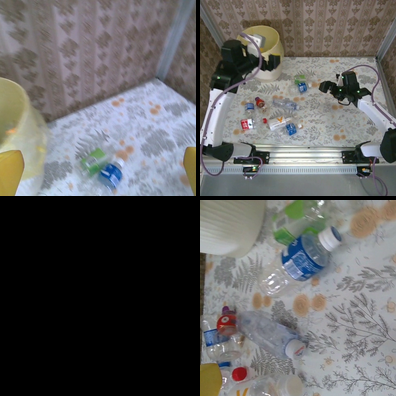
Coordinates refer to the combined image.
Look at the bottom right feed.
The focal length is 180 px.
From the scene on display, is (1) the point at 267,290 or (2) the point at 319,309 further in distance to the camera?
(1) the point at 267,290

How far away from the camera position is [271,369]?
0.389 m

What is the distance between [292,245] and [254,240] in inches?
8.68

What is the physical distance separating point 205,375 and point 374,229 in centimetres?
25.8

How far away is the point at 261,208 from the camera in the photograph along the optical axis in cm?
43.4

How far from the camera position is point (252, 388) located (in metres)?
0.330

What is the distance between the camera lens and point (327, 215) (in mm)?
298

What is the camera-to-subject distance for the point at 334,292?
0.949 ft

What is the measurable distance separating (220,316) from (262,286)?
0.243 metres

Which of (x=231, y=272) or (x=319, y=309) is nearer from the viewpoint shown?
(x=319, y=309)

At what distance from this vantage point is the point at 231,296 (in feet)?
1.775

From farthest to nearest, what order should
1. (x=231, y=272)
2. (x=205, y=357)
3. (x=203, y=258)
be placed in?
(x=203, y=258) → (x=205, y=357) → (x=231, y=272)

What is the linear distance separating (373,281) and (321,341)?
130 mm

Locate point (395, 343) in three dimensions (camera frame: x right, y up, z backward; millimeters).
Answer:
(123, -58, -219)

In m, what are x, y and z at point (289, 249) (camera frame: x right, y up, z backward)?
(-0.013, 0.073, -0.279)

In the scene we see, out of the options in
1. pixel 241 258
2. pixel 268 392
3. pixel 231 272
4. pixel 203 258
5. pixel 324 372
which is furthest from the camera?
pixel 203 258

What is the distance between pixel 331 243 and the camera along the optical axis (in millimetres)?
252

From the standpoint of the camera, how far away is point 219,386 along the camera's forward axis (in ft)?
0.312

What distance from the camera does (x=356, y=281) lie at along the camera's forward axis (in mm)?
263

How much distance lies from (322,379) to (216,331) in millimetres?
327

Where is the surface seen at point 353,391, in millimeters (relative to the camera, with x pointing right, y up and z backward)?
(81, -135, -254)

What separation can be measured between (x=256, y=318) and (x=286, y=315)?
0.202 ft
